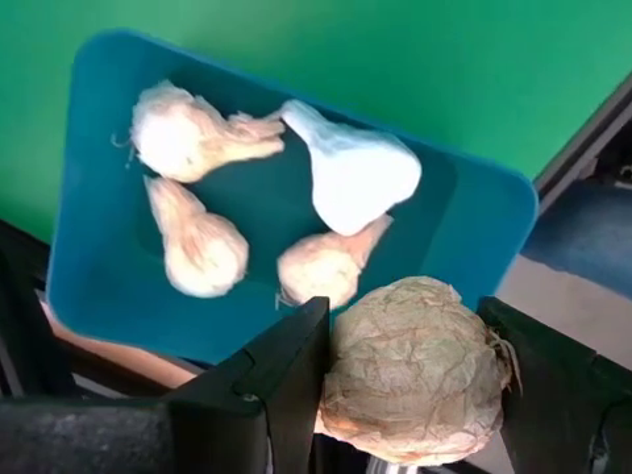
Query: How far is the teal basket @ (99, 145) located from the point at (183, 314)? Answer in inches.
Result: 3.7 inches
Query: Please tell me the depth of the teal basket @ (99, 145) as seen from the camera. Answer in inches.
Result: 7.6 inches
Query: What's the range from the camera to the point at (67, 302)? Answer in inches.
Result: 8.0 inches
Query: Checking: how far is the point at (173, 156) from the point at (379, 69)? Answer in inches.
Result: 4.6 inches
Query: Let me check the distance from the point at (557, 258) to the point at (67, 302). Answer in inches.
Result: 25.1 inches
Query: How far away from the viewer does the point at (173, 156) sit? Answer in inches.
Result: 8.3 inches
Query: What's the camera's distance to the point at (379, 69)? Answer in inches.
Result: 8.9 inches
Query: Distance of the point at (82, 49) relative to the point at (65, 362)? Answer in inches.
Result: 5.4 inches
